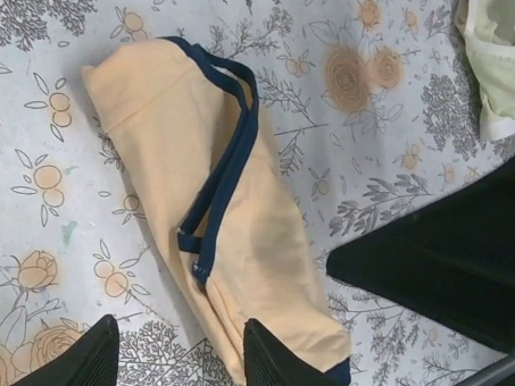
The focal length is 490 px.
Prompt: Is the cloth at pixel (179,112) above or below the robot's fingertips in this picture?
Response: Above

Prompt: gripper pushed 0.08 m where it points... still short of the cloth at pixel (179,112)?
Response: Yes

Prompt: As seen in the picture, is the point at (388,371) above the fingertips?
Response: No

